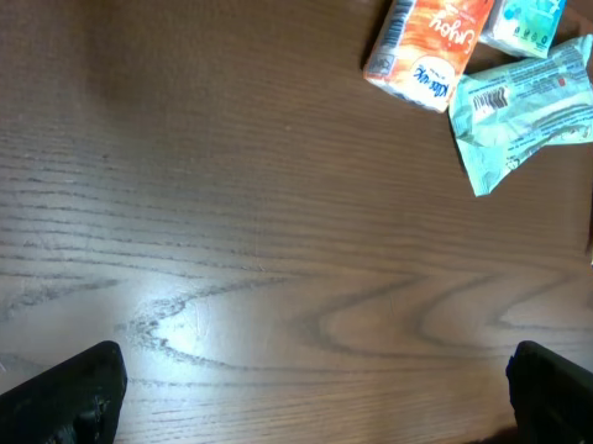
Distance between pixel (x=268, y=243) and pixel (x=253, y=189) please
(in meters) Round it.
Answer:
The distance is about 0.04 meters.
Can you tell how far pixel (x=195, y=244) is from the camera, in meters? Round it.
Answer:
I'd estimate 0.24 meters.
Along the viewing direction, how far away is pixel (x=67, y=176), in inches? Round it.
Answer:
The depth is 8 inches.
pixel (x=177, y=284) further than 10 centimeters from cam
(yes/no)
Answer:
yes
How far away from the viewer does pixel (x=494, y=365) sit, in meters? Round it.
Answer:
0.39 meters or so.
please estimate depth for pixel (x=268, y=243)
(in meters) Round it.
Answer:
About 0.26 meters from the camera.
